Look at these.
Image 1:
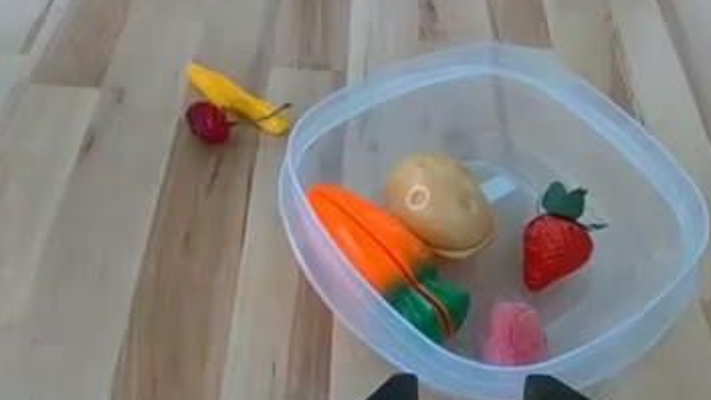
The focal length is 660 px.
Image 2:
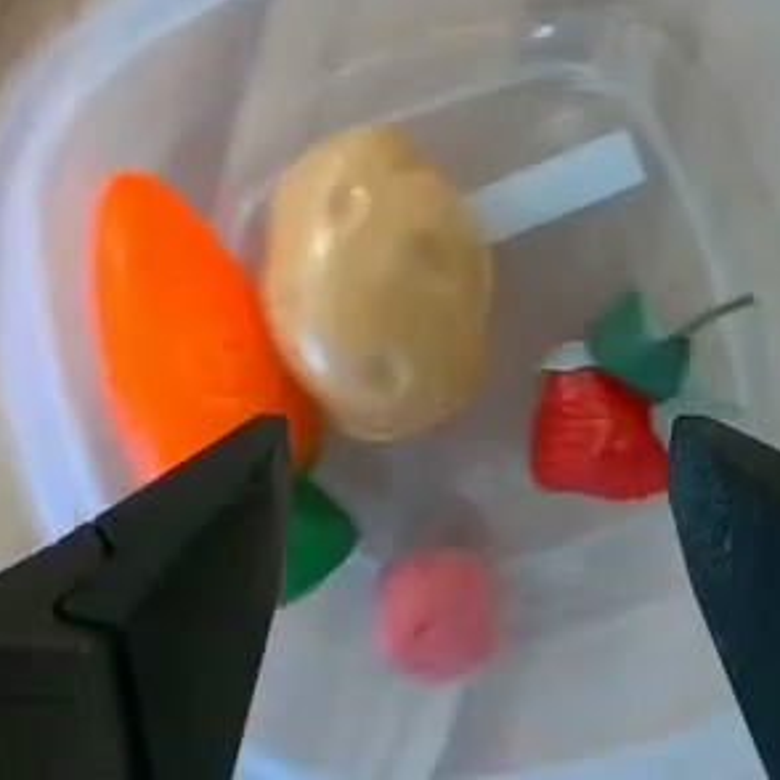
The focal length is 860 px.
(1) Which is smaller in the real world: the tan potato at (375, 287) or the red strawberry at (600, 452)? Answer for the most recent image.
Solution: the red strawberry
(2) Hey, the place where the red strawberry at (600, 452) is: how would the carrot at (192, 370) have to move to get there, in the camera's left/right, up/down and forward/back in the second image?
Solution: right by 7.7 cm, down by 1.5 cm and back by 0.1 cm
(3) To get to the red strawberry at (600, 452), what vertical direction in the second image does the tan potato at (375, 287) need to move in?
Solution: down
